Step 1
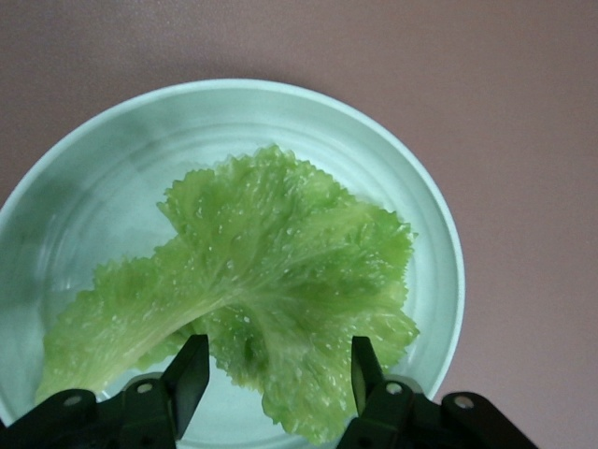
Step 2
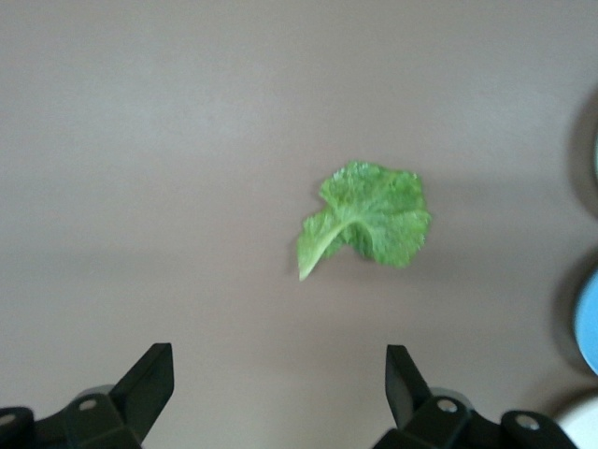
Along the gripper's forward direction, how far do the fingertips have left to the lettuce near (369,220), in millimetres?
244 millimeters.
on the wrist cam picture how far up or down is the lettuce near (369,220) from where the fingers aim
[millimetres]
Up: 50 millimeters.
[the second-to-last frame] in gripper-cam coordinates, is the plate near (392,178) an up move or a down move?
Up.
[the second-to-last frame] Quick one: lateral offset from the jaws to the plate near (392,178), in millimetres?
Right: 50 millimeters.
